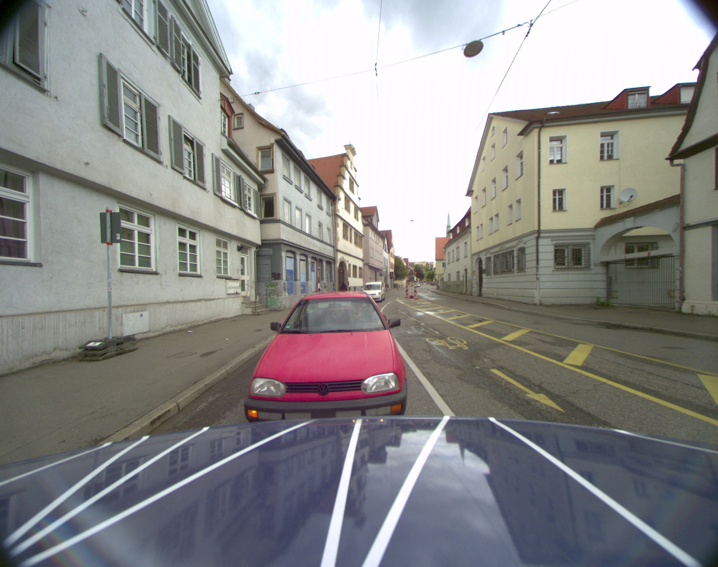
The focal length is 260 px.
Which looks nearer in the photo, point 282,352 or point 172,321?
point 282,352

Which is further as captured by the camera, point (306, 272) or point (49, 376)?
point (306, 272)

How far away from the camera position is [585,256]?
1539 centimetres

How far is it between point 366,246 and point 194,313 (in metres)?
30.4

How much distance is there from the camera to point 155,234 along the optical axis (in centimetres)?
732

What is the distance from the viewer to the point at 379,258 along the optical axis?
1749 inches

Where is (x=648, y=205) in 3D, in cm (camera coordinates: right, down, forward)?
(1640, -442, 1449)

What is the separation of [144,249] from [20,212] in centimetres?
253

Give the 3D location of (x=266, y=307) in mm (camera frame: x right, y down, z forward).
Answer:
(-5186, 1376, 14422)

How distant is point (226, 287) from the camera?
35.4 feet

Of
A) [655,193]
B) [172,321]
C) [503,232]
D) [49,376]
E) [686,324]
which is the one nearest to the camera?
[49,376]

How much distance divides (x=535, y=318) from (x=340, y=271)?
17854 millimetres

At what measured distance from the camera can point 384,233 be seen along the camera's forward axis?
53.2m

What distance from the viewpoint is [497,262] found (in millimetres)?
21464

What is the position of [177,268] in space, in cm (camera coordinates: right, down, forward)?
(-580, -49, 825)

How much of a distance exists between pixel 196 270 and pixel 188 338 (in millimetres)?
2749

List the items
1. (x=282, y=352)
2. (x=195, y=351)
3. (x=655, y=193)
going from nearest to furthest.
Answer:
(x=282, y=352) < (x=195, y=351) < (x=655, y=193)

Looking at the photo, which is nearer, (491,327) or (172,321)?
(172,321)

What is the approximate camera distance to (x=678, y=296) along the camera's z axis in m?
10.7

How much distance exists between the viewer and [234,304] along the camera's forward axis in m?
11.3

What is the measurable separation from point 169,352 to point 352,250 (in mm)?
24080

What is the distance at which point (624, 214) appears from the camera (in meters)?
13.5

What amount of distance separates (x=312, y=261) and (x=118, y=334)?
537 inches
